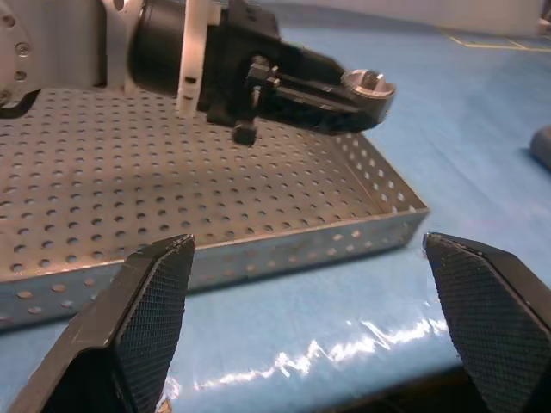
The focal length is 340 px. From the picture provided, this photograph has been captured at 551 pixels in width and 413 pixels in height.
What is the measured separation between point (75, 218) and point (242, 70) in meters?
0.16

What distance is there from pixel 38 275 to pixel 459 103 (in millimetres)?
559

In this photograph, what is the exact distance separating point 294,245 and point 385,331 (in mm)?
79

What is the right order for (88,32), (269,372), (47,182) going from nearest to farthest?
(88,32), (269,372), (47,182)

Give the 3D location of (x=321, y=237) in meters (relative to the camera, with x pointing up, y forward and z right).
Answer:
(-0.022, 0.226, 0.035)

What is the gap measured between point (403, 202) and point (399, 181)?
1.7 cm

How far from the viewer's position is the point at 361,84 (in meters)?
0.19

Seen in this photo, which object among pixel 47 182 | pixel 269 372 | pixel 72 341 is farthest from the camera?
pixel 47 182

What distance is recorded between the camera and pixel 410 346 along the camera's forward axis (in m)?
0.21

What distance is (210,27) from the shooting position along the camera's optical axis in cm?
15.9

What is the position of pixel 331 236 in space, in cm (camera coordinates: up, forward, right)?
(-2.1, 22.8, 4.2)

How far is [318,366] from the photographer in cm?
19.3

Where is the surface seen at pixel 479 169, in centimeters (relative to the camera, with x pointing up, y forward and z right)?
(4.0, 37.3, 23.4)

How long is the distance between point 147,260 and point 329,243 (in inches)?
6.65

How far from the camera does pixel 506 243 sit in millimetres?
290

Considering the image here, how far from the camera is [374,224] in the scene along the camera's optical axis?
238 mm

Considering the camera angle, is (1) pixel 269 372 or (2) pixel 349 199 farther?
(2) pixel 349 199

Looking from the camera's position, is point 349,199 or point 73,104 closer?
point 349,199

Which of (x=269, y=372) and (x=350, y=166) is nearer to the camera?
(x=269, y=372)

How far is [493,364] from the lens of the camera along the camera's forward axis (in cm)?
7.2

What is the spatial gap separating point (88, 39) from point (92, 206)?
12.7 centimetres

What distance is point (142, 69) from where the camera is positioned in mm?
173

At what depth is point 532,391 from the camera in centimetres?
6.2
